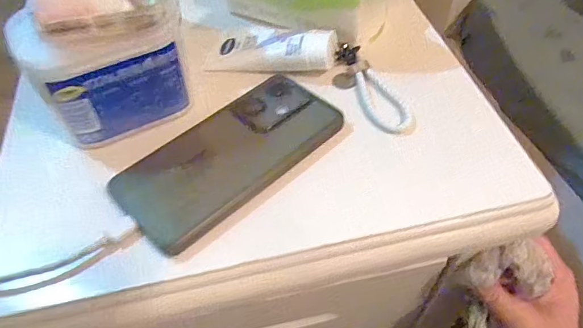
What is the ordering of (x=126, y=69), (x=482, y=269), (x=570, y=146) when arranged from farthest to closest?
(x=570, y=146)
(x=482, y=269)
(x=126, y=69)

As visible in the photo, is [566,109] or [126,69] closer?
[126,69]

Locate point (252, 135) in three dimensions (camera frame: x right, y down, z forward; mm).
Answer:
(-29, -21, 326)

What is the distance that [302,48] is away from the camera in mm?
360

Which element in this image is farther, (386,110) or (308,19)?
(308,19)

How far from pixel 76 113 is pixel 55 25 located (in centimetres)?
6.4

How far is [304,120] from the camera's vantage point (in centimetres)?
33.3

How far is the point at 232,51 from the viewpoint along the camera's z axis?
0.39m

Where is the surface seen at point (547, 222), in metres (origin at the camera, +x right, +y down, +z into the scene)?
(0.177, 0.041, 0.304)

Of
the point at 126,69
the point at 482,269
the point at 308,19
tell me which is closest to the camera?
the point at 126,69

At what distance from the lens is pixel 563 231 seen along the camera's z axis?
1.668 ft

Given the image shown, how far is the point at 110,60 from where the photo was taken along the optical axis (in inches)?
11.40

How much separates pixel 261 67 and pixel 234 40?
51 mm

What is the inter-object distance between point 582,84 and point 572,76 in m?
0.02

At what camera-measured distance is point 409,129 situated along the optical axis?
1.083ft

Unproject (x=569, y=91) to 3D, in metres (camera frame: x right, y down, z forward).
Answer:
(0.303, -0.079, 0.479)

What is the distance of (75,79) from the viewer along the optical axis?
0.29 m

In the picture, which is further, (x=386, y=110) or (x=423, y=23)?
(x=423, y=23)

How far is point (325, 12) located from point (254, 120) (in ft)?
0.42

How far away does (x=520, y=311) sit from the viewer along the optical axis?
0.36 metres

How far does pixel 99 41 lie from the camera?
0.920 feet

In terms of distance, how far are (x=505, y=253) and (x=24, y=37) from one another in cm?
36.6

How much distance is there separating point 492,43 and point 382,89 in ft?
0.92
